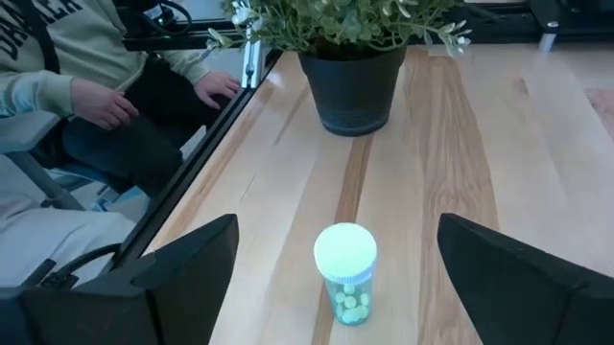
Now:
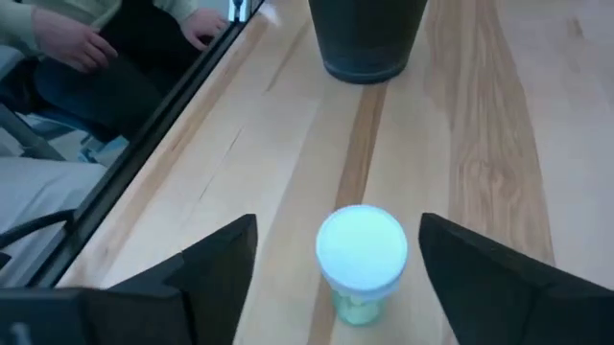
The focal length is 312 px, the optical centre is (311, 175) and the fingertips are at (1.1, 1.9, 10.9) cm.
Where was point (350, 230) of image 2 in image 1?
[337, 240]
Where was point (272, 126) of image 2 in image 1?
[280, 172]
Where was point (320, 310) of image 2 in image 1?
[322, 315]
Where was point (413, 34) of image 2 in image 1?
[390, 95]
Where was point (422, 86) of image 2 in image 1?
[401, 136]
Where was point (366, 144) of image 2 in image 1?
[356, 184]
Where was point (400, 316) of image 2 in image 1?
[386, 318]
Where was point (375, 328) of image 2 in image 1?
[367, 327]
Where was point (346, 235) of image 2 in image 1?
[336, 243]
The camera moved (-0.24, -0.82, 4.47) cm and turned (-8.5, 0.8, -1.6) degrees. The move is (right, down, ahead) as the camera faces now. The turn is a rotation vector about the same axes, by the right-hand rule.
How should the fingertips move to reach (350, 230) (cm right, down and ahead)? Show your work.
Same point in image 1: (337, 240)
Lens distortion: small
With the camera's turn undone = (337, 240) rotated by (8.5, -0.8, 1.6) degrees = (331, 193)
Disparity in y = 193 - 230 = -37 px
Pixels from centre = 193 - 175 = 18 px
Depth = (focal length × move down - pixels from centre × move ahead) / disparity = (312 × (-0.82) - 18 × 4.47) / (-37) = (-255.84 - 80.46) / (-37) = -336.3 / (-37) = 9.1 cm
Right of the camera = (x - centre x) × depth / focal length = (350 - 311) × 9.1 / 312 = 1.1 cm
Down from the camera = (y - centre y) × depth / focal length = (230 - 175) × 9.1 / 312 = 1.6 cm
Offset = (right, down, depth) - fingertips = (1.1, 1.6, 9.1) - (1.1, 1.9, 10.9) = (0.0, -0.3, -1.8) cm
Between the fingers? yes
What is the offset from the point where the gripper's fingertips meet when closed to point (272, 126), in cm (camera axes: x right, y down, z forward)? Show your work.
Same point in image 1: (280, 172)
Lens distortion: small
With the camera's turn undone = (280, 172) rotated by (8.5, -0.8, 1.6) degrees = (276, 124)
Disparity in x = 276 - 272 = 4 px, too small to triangulate
Depth by eye ≈ 20.9 cm
Right of the camera = (x - centre x) × depth / focal length = (272 - 311) × 20.9 / 312 = -2.6 cm
Down from the camera = (y - centre y) × depth / focal length = (126 - 175) × 20.9 / 312 = -3.3 cm
Offset = (right, down, depth) - fingertips = (-2.6, -3.3, 20.9) - (1.1, 1.9, 10.9) = (-3.7, -5.2, 10.0) cm
Between the fingers? no
